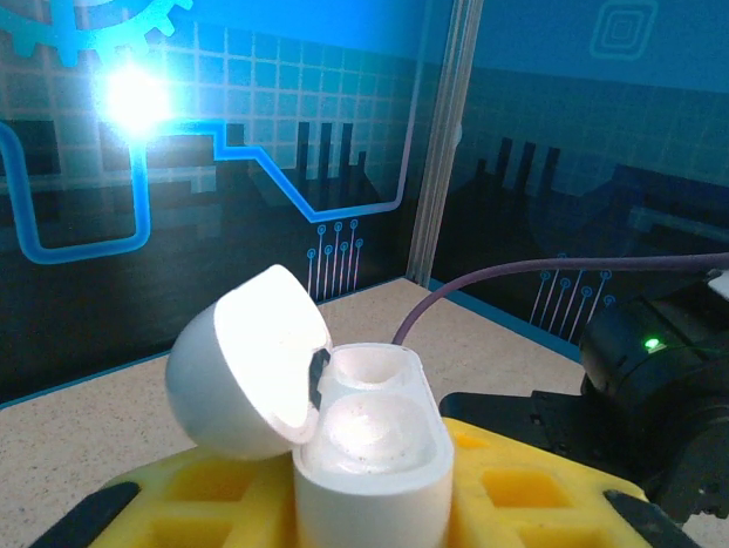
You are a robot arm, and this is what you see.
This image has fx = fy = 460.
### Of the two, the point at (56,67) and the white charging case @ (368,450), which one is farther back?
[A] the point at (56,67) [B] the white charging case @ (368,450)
A

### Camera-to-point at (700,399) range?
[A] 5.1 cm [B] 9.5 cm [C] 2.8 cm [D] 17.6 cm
D

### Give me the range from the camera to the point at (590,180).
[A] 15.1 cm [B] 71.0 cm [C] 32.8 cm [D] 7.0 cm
B

